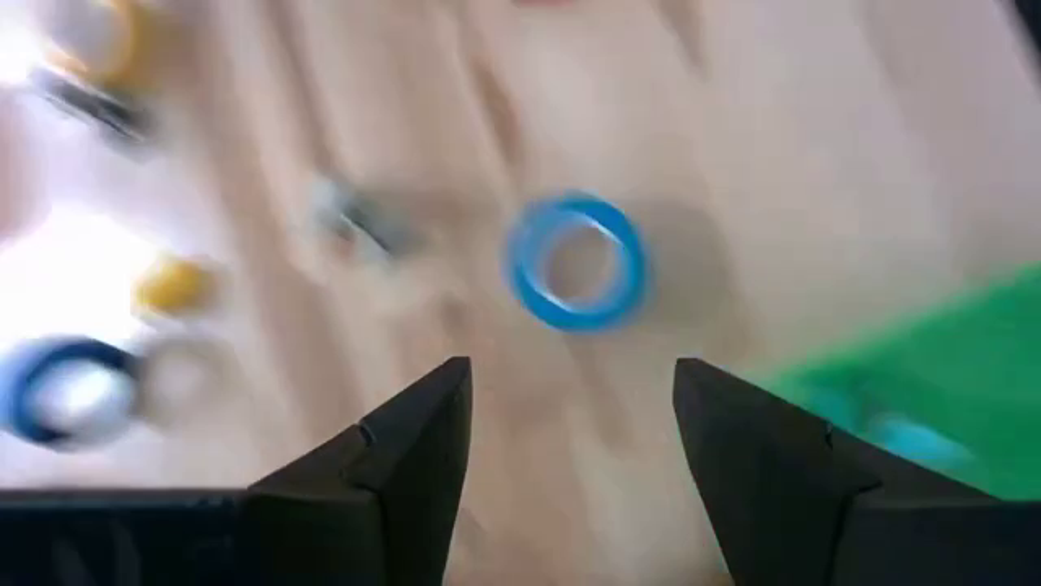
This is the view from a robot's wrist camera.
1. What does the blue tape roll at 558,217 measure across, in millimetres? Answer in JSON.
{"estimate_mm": 63}
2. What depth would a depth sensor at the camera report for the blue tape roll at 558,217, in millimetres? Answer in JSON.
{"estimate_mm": 254}
